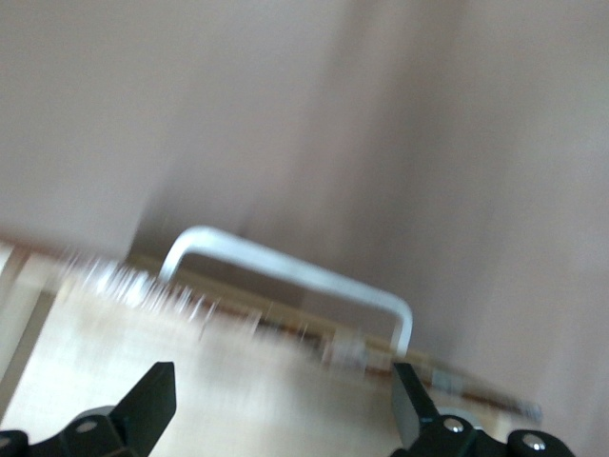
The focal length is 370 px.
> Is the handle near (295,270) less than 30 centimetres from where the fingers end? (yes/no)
Yes.
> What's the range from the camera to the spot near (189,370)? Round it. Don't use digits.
Twenty-five centimetres.
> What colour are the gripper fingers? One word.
Black
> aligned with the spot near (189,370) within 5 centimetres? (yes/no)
No.
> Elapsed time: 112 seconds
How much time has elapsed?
112 seconds have elapsed.
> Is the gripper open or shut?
The gripper is open.
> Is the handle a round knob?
No, it's a long bar handle.
